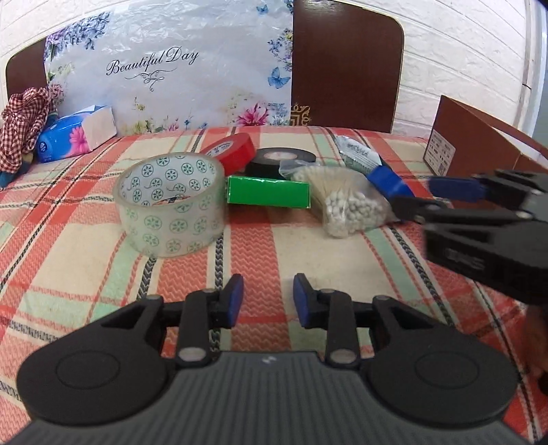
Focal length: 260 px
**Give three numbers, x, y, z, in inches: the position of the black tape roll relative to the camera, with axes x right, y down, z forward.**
(-0.1, -2.1, 9.4)

